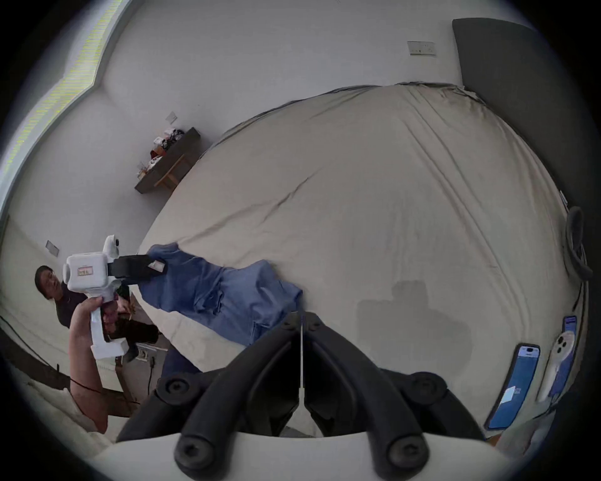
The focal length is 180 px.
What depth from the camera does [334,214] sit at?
1.217 ft

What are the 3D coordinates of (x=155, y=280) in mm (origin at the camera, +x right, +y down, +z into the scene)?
(-291, 80, 277)

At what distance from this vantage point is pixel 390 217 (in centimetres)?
31.4

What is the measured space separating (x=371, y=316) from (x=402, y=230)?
16.2 cm

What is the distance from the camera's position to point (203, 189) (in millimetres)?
765

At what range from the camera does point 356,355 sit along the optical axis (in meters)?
0.06

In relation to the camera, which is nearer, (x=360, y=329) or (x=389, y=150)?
(x=360, y=329)

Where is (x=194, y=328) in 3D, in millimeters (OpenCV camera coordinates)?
(-263, 217, 360)

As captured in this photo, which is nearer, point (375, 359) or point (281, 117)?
point (375, 359)

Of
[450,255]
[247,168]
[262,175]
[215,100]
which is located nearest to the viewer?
[450,255]

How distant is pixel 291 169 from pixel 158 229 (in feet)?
2.80

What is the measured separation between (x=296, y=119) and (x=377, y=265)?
0.87 metres

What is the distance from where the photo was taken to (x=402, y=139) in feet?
1.37

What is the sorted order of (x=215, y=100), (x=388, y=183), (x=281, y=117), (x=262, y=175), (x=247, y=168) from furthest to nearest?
(x=215, y=100)
(x=281, y=117)
(x=247, y=168)
(x=262, y=175)
(x=388, y=183)

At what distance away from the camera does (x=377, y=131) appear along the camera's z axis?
480 mm

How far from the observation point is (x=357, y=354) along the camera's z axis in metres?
0.06

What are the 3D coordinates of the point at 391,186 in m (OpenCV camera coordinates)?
(0.202, -0.121, 0.350)

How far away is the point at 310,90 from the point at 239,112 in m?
0.63

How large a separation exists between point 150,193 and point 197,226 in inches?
78.70

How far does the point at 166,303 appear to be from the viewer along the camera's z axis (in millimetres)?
279

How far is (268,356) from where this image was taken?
65mm

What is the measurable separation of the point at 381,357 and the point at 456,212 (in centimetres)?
29.7

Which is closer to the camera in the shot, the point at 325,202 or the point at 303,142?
the point at 325,202
